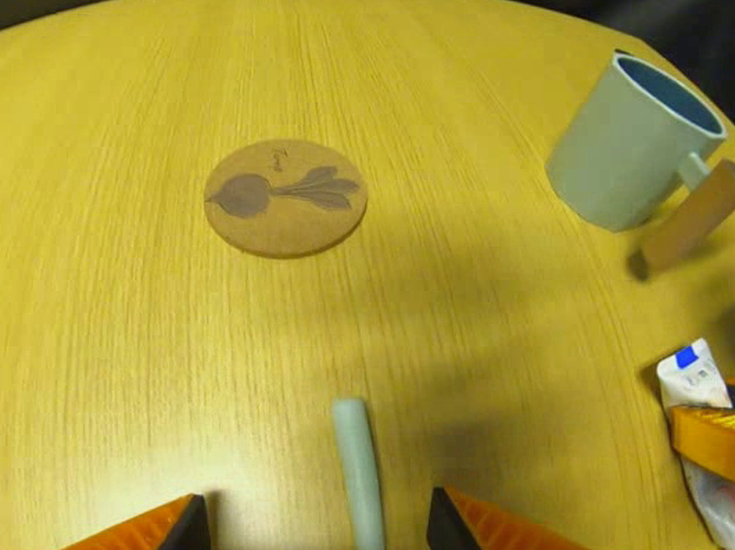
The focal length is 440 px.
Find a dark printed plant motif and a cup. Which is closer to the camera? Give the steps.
Dark printed plant motif: pixel (325, 190), depth ≈ 21.3 cm
Cup: pixel (638, 142), depth ≈ 15.7 cm
Depths: 15.7 < 21.3
Closer: cup
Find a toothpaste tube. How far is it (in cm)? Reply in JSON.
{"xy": [688, 394], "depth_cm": 16.1}
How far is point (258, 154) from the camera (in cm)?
22.4
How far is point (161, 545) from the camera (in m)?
0.11
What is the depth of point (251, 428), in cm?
16.9
